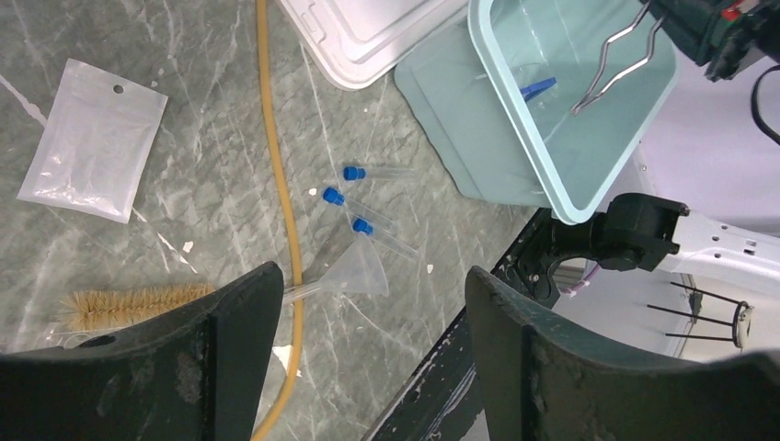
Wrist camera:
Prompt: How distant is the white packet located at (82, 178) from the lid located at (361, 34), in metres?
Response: Around 0.251 m, point to point.

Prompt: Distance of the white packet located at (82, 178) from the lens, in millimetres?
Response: Close to 260 mm.

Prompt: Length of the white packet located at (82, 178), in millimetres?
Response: Roughly 94 mm at its longest.

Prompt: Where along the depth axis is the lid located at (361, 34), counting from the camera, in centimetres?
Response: Roughly 36.3 cm.

